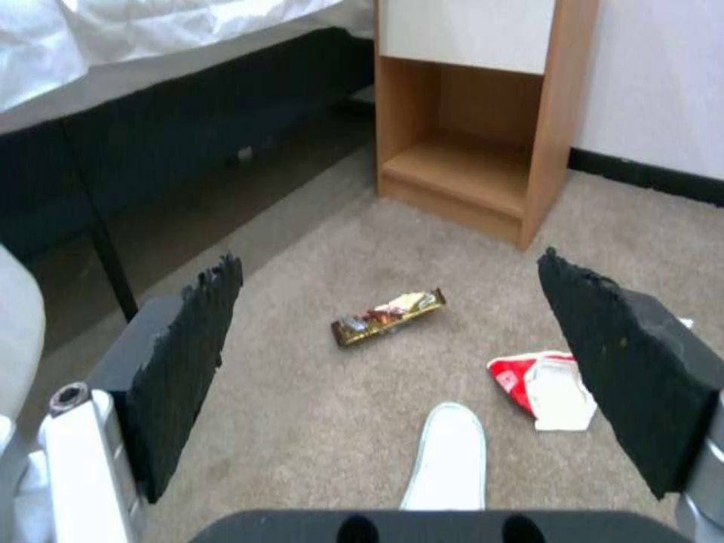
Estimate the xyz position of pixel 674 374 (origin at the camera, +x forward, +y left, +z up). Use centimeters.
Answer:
(7.3, -6.3, -1.6)

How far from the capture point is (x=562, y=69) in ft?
2.208

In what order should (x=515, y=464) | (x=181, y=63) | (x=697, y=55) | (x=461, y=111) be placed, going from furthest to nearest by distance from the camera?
1. (x=461, y=111)
2. (x=697, y=55)
3. (x=181, y=63)
4. (x=515, y=464)

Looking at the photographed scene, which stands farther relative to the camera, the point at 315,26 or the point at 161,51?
the point at 315,26

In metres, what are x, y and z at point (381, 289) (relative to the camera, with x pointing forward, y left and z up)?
(0.729, -0.040, -0.029)

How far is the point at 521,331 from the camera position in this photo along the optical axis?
24.80 inches

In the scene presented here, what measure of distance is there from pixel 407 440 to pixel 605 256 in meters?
0.531

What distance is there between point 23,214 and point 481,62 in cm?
75.4

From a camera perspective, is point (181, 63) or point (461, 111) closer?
point (181, 63)

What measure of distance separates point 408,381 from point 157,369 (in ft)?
1.731

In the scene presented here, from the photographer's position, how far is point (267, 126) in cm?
77.7

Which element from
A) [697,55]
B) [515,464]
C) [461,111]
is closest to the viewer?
[515,464]

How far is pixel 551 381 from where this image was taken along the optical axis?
1.683 ft

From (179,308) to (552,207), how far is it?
37.47 inches

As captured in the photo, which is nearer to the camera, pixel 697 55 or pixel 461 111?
pixel 697 55

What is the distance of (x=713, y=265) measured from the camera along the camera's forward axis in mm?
700

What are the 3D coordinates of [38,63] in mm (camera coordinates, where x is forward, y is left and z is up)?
(421, 371, 177)

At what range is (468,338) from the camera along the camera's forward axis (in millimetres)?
629

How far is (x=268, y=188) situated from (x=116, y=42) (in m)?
0.588

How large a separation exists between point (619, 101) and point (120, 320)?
1184 millimetres

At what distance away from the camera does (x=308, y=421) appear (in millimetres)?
544

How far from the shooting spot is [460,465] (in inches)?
17.63

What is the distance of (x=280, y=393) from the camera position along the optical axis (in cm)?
58.0
